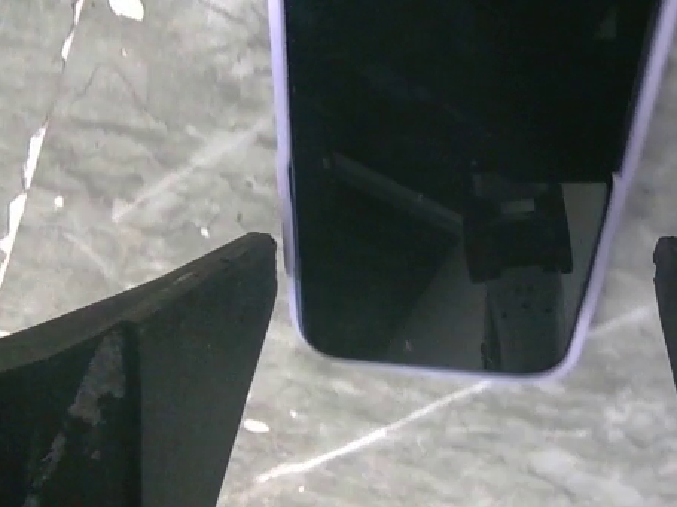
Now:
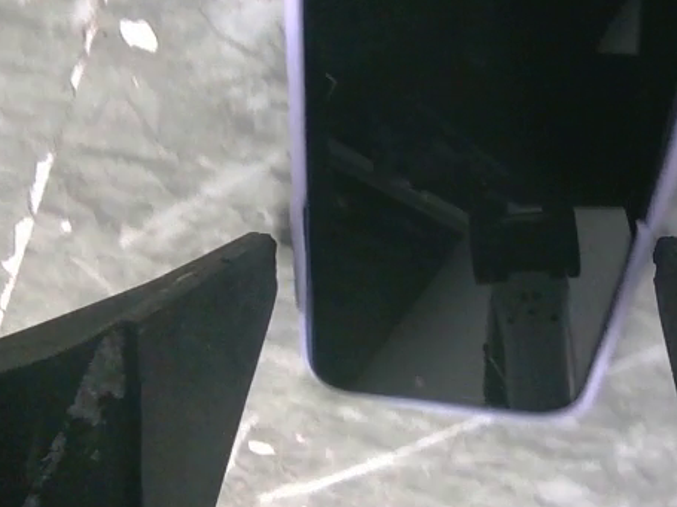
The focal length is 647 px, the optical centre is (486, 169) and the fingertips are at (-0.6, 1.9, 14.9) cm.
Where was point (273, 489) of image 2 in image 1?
[269, 469]
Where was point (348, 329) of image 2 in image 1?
[339, 293]
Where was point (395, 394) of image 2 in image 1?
[385, 361]
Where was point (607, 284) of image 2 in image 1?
[588, 241]
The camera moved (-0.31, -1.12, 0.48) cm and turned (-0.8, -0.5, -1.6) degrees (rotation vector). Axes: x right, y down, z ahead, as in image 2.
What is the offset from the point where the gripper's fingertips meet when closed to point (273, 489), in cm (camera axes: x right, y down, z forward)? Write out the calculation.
In image 1: (269, 469)
Lens distortion: small
Without the rotation = (269, 469) rotated by (0.8, 0.5, 1.6) degrees = (269, 451)
Parallax in y = 451 - 489 = -38 px
Pixels from centre = 451 - 169 = 282 px
Depth = (focal length * move down - pixels from centre * move ahead) / parallax = (647 * (-1.12) - 282 * 0.48) / (-38) = (-724.64 - 135.36) / (-38) = -860 / (-38) = 22.6 cm
Right of the camera = (x - centre x) * depth / focal length = (273 - 486) * 22.6 / 647 = -7.4 cm
Down from the camera = (y - centre y) * depth / focal length = (489 - 169) * 22.6 / 647 = 11.2 cm
Offset = (right, down, depth) - fingertips = (-7.4, 11.2, 22.6) - (-0.6, 1.9, 14.9) = (-6.8, 9.3, 7.7) cm
Between the fingers? no
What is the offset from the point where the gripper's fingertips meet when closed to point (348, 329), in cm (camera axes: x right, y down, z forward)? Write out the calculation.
In image 1: (339, 293)
Lens distortion: small
Without the rotation = (339, 293) rotated by (0.8, 0.5, 1.6) degrees = (342, 279)
Parallax in y = 279 - 329 = -50 px
Pixels from centre = 279 - 169 = 110 px
Depth = (focal length * move down - pixels from centre * move ahead) / parallax = (647 * (-1.12) - 110 * 0.48) / (-50) = (-724.64 - 52.8) / (-50) = -777.44 / (-50) = 15.5 cm
Right of the camera = (x - centre x) * depth / focal length = (348 - 486) * 15.5 / 647 = -3.3 cm
Down from the camera = (y - centre y) * depth / focal length = (329 - 169) * 15.5 / 647 = 3.8 cm
Offset = (right, down, depth) - fingertips = (-3.3, 3.8, 15.5) - (-0.6, 1.9, 14.9) = (-2.7, 1.9, 0.6) cm
Between the fingers? maybe
